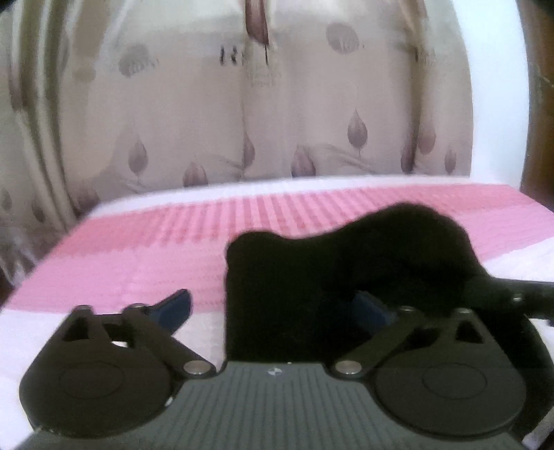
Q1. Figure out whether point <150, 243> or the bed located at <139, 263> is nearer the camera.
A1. the bed located at <139, 263>

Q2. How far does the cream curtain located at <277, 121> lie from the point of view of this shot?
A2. 51.3 centimetres

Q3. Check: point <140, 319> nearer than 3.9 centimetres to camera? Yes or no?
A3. no

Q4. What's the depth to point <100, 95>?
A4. 40.2 centimetres

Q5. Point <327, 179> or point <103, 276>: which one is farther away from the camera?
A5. point <327, 179>

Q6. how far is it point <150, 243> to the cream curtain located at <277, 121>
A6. 35.0 centimetres

